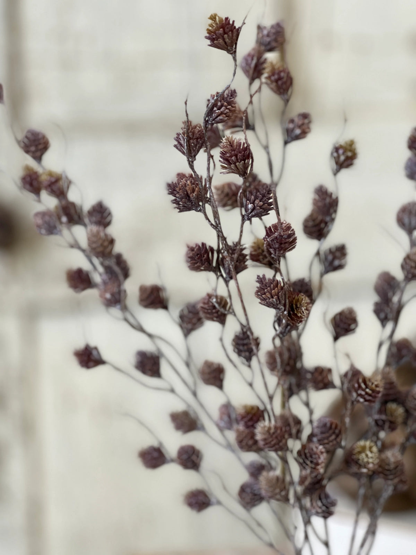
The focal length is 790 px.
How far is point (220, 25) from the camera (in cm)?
44.9
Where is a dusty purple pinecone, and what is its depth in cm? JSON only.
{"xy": [222, 34], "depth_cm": 45.0}
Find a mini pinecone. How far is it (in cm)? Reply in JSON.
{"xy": [244, 345], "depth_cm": 53.5}
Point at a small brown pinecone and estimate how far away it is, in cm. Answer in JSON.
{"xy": [235, 156], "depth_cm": 45.1}
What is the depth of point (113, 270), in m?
0.598
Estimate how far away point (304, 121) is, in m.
0.557
